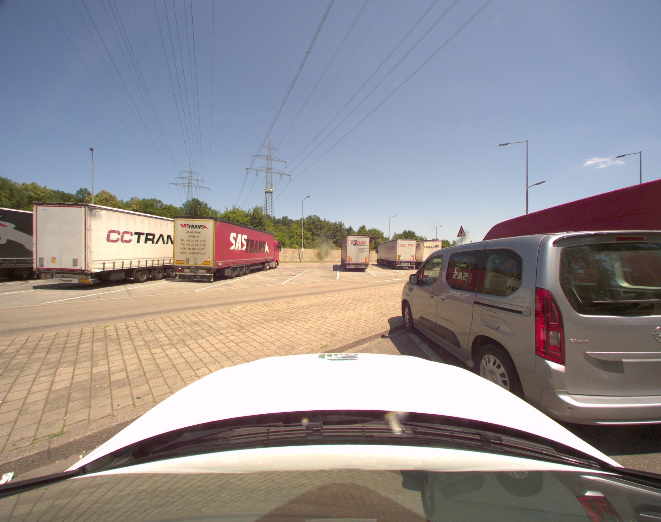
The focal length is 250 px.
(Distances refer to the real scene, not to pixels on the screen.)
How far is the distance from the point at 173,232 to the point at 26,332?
43.9ft

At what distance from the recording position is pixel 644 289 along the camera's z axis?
2141 mm

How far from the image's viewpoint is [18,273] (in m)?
14.3

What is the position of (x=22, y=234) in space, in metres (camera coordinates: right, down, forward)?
(-17.69, -1.38, 14.01)

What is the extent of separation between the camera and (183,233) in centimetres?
1507

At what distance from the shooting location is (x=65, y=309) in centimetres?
775

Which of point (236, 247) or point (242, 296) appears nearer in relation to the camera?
point (242, 296)

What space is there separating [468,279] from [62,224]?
16619mm

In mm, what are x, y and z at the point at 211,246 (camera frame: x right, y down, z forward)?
(-7324, -795, 14696)

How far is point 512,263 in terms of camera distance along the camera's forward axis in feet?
7.92

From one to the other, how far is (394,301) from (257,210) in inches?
1647

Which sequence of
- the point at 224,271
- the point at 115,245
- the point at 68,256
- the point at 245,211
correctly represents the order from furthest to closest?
the point at 245,211, the point at 224,271, the point at 115,245, the point at 68,256

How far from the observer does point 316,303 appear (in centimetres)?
776

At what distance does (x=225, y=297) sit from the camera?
9.90m

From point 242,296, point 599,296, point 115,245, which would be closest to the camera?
point 599,296

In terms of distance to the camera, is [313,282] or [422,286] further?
[313,282]

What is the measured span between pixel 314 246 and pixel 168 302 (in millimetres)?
44948

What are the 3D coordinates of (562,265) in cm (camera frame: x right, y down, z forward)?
(213, 5, 232)

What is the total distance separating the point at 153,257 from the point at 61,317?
9.70 metres

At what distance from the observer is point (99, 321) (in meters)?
6.07

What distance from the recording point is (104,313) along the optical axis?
22.8ft

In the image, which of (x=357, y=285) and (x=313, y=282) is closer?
(x=357, y=285)

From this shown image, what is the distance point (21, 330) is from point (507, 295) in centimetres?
889
